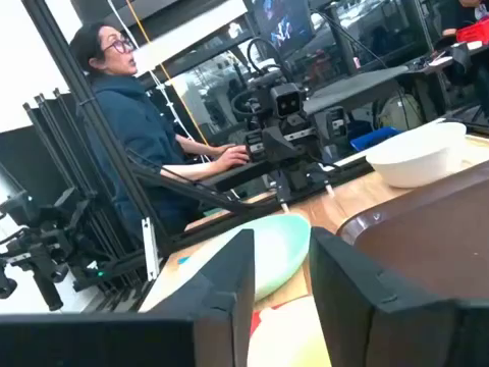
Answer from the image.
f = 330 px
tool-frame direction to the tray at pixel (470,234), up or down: down
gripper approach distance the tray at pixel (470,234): 25.5 centimetres
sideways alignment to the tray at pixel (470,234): right 25.6 centimetres
